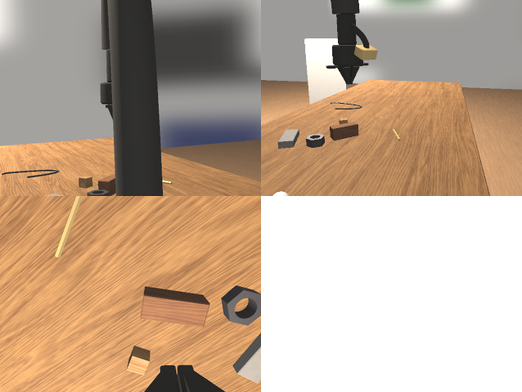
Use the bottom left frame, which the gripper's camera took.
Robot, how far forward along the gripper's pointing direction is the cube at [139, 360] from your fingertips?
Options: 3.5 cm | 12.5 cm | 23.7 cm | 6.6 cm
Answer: 12.5 cm
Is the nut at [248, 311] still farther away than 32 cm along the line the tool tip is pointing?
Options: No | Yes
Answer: No
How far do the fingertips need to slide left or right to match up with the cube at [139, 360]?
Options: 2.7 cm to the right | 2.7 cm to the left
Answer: 2.7 cm to the left
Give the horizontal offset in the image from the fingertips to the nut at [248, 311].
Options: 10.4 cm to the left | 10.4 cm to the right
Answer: 10.4 cm to the right
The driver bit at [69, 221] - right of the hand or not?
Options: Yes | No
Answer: No
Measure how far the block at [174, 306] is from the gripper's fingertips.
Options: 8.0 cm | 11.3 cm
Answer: 11.3 cm
